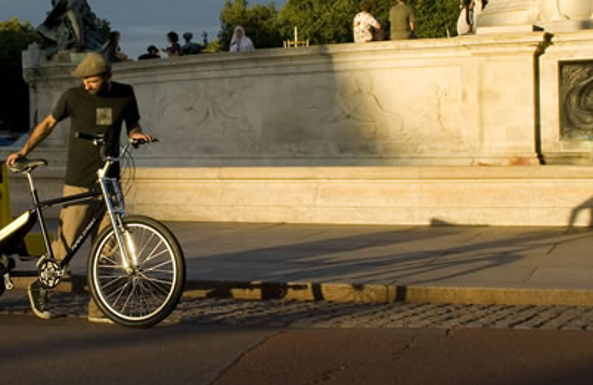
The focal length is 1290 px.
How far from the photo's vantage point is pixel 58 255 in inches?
361

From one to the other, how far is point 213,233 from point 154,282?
6.92 meters

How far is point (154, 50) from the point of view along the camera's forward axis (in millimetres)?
29575

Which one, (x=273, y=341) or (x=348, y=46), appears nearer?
(x=273, y=341)

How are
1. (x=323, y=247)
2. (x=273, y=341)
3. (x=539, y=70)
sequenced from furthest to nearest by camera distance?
(x=539, y=70), (x=323, y=247), (x=273, y=341)

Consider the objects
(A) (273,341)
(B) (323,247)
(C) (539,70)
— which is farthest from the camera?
(C) (539,70)

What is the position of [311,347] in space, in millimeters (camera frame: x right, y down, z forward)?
(94, 954, 8014)

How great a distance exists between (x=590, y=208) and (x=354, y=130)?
300 inches

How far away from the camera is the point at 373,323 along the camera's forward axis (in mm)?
9133

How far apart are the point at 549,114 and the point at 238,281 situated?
35.0 ft

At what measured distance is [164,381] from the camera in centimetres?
691

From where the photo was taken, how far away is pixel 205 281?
10982 mm

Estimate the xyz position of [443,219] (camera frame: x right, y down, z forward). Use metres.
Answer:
(1.80, 0.33, 16.07)

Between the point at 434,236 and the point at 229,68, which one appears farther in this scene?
the point at 229,68

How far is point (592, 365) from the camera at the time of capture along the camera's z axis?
7.39 m

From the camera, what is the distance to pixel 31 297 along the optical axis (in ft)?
30.6

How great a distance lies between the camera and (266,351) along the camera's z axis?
783cm

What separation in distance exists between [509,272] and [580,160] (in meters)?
9.09

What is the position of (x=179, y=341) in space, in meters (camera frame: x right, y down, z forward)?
(-0.75, 0.95, 8.24)

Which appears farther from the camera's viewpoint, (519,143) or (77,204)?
(519,143)

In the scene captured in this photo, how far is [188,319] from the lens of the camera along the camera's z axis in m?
9.35

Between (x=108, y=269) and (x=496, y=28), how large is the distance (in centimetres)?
1334

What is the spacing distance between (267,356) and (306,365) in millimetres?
362
